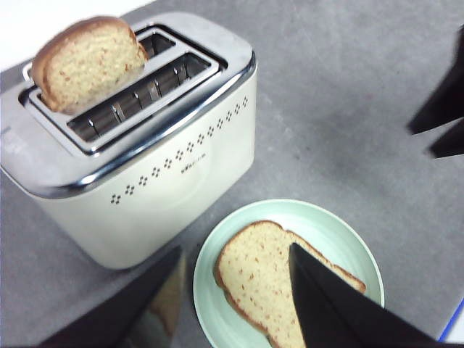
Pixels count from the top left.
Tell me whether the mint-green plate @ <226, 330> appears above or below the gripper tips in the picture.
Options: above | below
below
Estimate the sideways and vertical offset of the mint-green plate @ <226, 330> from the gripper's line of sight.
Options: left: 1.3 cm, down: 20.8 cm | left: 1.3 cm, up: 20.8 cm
left: 1.3 cm, down: 20.8 cm
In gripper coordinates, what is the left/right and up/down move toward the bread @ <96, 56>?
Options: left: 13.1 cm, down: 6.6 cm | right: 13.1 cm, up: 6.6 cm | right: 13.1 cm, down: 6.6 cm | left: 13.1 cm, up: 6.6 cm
left: 13.1 cm, up: 6.6 cm
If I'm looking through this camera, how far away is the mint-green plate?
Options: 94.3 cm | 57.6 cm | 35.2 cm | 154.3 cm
35.2 cm
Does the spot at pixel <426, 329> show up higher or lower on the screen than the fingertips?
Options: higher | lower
lower
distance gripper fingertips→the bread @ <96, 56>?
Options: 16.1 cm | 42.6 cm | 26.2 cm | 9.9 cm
26.2 cm
